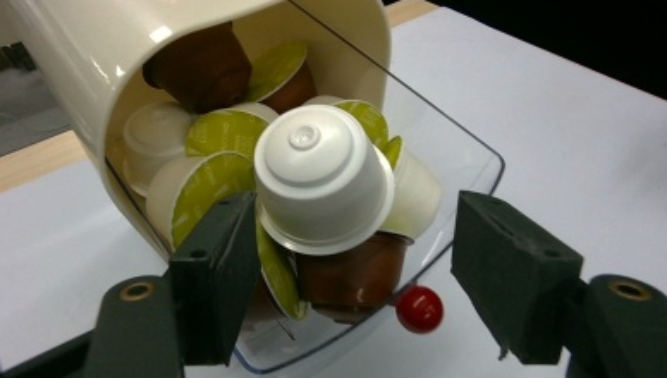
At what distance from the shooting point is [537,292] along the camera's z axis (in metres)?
0.070

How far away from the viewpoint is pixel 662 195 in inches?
13.14

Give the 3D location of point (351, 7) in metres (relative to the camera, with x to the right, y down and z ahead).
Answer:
(0.008, -0.079, 0.162)

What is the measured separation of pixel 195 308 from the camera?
2.74 inches

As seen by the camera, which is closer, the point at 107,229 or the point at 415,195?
the point at 415,195

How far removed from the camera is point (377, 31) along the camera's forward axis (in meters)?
0.164

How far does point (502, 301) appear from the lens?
0.258 ft

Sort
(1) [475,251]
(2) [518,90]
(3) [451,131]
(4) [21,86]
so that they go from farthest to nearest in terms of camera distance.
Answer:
(4) [21,86], (2) [518,90], (3) [451,131], (1) [475,251]

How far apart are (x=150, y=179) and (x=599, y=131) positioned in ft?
1.401

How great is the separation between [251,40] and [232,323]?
0.178 metres

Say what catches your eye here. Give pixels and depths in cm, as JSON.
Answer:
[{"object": "red knob", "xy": [420, 310], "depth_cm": 12.9}]

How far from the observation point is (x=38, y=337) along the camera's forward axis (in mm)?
254

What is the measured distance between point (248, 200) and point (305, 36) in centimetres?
13.8

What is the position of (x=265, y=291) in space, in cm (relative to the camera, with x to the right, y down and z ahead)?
(-2.3, 3.5, 12.5)

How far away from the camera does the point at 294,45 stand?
0.667 ft

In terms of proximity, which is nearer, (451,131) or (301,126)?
(301,126)

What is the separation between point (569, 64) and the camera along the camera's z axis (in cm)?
47.5

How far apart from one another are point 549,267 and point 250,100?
0.156m
